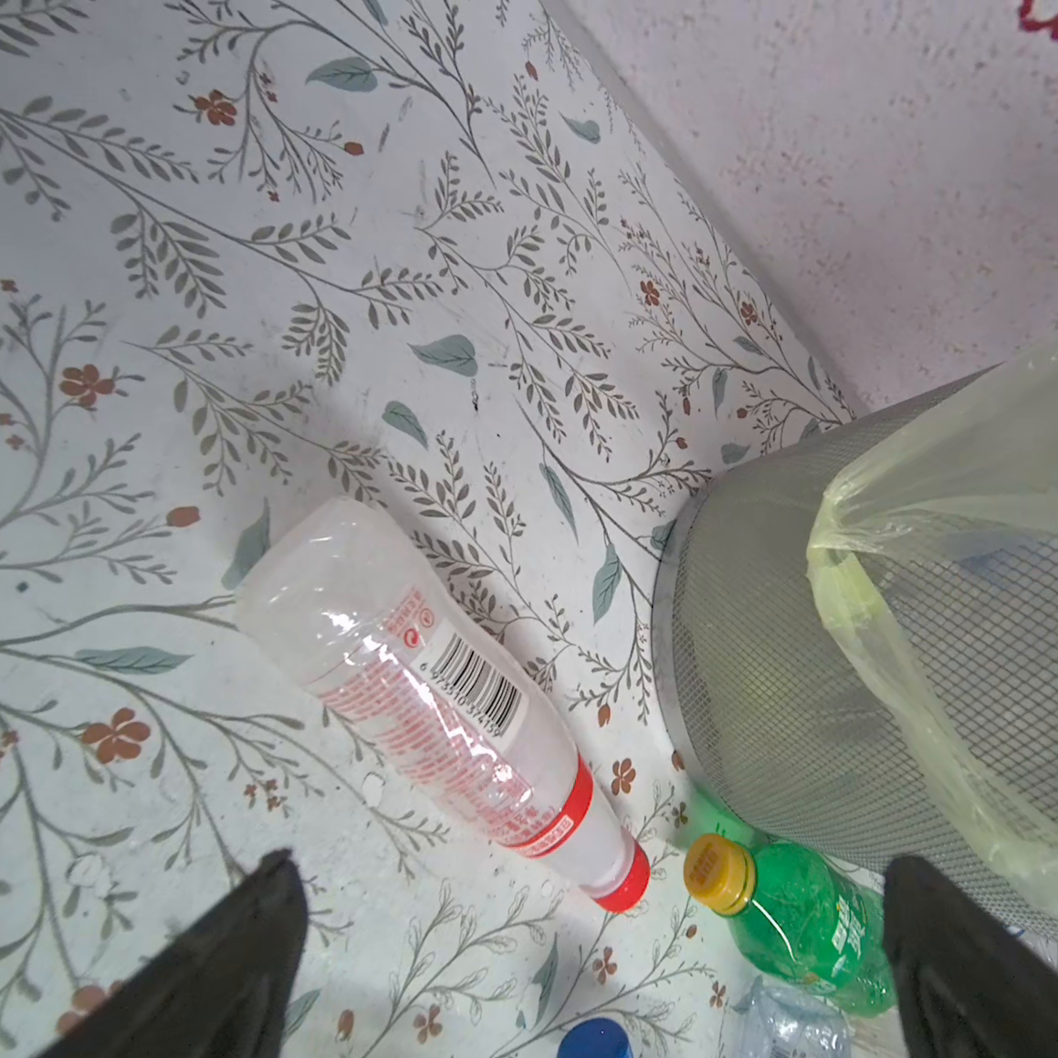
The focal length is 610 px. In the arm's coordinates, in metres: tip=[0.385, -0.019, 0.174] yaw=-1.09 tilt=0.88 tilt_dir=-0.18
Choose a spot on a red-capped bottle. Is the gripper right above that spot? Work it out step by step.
Red-capped bottle: at (440, 702)
Going straight down, the gripper lands at: (337, 758)
Error right in the picture ≈ 0.016 m
Error up in the picture ≈ 0.021 m
Picture right, in the arm's axes = (cos(yaw), sin(yaw)) = (cos(-1.09), sin(-1.09)) = (0.462, -0.887)
Picture up, in the arm's axes = (-sin(yaw), cos(yaw)) = (0.887, 0.462)
Move = error right · picture right + error up · picture up = 0.016 · (0.462, -0.887) + 0.021 · (0.887, 0.462) = (0.026, -0.004) m
Goal = tip + move = (0.385, -0.019) + (0.026, -0.004) = (0.411, -0.023) m
Distance to move = √(0.026² + (-0.004)²) = 0.026 m
Lined up (within 0.02 m)? 0.026 ≥ 0.02, so no
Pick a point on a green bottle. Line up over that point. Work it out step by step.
Green bottle: at (810, 919)
Going straight down, the gripper lands at: (337, 758)
Error right in the picture ≈ 0.213 m
Error up in the picture ≈ -0.083 m
Picture right, in the arm's axes = (cos(yaw), sin(yaw)) = (cos(-1.09), sin(-1.09)) = (0.462, -0.887)
Picture up, in the arm's axes = (-sin(yaw), cos(yaw)) = (0.887, 0.462)
Move = error right · picture right + error up · picture up = 0.213 · (0.462, -0.887) + (-0.083) · (0.887, 0.462) = (0.025, -0.227) m
Goal = tip + move = (0.385, -0.019) + (0.025, -0.227) = (0.410, -0.246) m
Distance to move = √(0.025² + (-0.227)²) = 0.228 m
Lined up already (within 0.02 m)? 0.228 ≥ 0.02, so no
